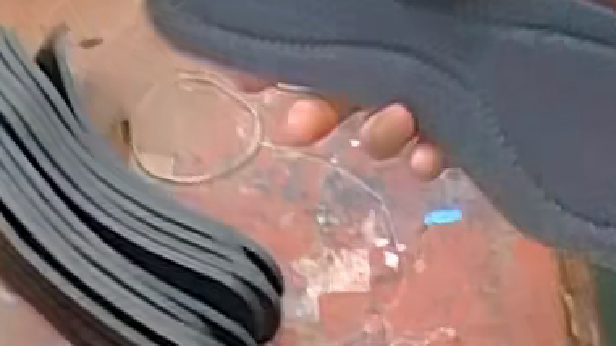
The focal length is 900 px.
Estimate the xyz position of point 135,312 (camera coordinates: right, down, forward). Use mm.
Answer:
(-76, 62, 412)

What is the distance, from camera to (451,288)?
459 mm

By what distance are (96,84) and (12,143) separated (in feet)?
0.481

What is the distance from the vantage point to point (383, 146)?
31.5 cm

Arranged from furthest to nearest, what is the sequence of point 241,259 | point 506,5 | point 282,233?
1. point 282,233
2. point 241,259
3. point 506,5

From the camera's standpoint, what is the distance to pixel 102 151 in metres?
0.461

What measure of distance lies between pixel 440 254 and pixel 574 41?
0.667 ft

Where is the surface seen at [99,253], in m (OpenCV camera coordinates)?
(-0.094, 0.037, 0.425)

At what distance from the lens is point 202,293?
41.1cm

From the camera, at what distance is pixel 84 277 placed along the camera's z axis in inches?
16.51

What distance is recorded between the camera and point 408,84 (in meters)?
0.318

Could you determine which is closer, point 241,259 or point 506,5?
point 506,5

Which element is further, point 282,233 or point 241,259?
point 282,233

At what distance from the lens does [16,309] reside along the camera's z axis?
48.8 centimetres

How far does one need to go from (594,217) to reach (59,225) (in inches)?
9.94

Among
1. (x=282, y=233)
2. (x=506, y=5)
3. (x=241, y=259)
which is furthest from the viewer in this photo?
(x=282, y=233)

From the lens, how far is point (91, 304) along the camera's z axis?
40.9 cm

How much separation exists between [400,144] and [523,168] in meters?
0.044

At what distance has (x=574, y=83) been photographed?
29.3 cm

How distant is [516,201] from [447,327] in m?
0.163

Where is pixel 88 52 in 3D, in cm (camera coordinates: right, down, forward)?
(-14.0, -7.7, 60.5)

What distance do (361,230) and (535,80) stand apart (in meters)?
0.211
